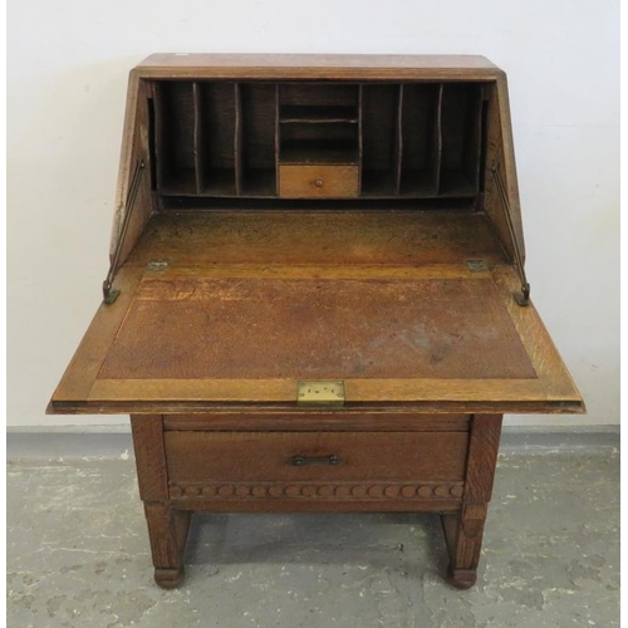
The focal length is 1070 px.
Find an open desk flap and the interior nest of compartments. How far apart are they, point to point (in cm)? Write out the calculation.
Open desk flap: at (317, 322), depth ≈ 185.5 cm
Interior nest of compartments: at (318, 133), depth ≈ 220.4 cm
Offset across the image ≈ 38.5 cm
Depth offset = 220.4 − 185.5 = 34.9 cm
Distance = √(offset across the image² + depth offset²) = √(38.5² + 34.9²) = 52.0 cm
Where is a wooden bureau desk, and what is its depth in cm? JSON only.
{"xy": [317, 292], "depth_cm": 193.8}
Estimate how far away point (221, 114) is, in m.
2.187
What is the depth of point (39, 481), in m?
2.546
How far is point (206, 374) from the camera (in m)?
1.745
